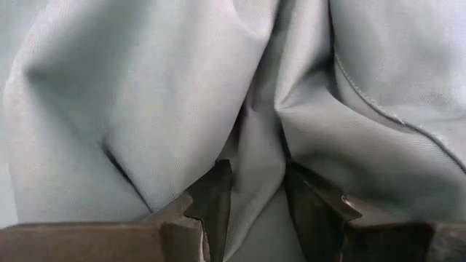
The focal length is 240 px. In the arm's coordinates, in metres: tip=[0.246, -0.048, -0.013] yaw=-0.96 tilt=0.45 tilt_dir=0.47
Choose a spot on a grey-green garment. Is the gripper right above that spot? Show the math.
Grey-green garment: pixel (256, 138)
Going straight down, the gripper lands at: (256, 174)
Error right in the image ≈ -0.001 m
Error up in the image ≈ 0.016 m
Image right, in the arm's axes = (cos(yaw), sin(yaw)) = (cos(-0.96), sin(-0.96)) = (0.574, -0.819)
Image up, in the arm's axes = (-sin(yaw), cos(yaw)) = (0.819, 0.574)
Move = error right × image right + error up × image up = -0.001 × (0.574, -0.819) + 0.016 × (0.819, 0.574) = (0.013, 0.010) m
New position = tip + move = (0.246, -0.048) + (0.013, 0.010) = (0.259, -0.038) m
Length of the move = √(0.013² + 0.010²) = 0.016 m
Lined up (within 0.02 m)? 0.016 < 0.02, so yes
